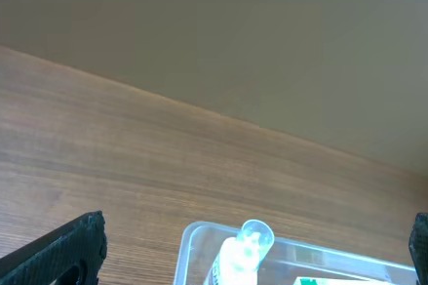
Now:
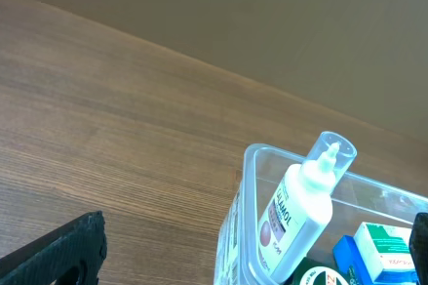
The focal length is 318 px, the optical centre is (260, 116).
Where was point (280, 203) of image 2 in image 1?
[215, 276]
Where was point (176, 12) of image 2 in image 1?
[142, 55]
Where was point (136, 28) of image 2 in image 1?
[103, 70]
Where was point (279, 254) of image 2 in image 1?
out of view
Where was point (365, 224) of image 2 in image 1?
[299, 279]
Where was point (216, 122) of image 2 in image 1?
[178, 169]
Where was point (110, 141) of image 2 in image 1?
[72, 205]
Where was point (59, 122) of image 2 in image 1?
[24, 191]
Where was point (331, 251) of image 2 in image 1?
out of view
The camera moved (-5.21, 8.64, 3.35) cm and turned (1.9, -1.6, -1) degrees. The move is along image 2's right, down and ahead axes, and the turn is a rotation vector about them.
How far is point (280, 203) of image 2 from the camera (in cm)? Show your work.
In image 1: (215, 276)
Lens distortion: small
Corrected for the turn = (215, 276) rotated by (-1.9, 1.6, 1) degrees = (220, 288)
Parallax in y = 288 - 203 = 85 px
Pixels from centre = 288 - 116 = 172 px
Depth = (focal length × move down - pixels from centre × move ahead) / parallax = (318 × 8.64 - 172 × 3.35) / 85 = (2747.52 - 576.2) / 85 = 2171.32 / 85 = 25.5 cm
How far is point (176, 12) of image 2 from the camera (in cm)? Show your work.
In image 1: (142, 55)
Lens distortion: small
Corrected for the turn = (142, 55) rotated by (-1.9, 1.6, 1) degrees = (154, 64)
Parallax in y = 64 - 12 = 52 px
Pixels from centre = 64 - 116 = -52 px
Depth = (focal length × move down - pixels from centre × move ahead) / parallax = (318 × 8.64 - (-52) × 3.35) / 52 = (2747.52 - (-174.2)) / 52 = 2921.72 / 52 = 56.2 cm
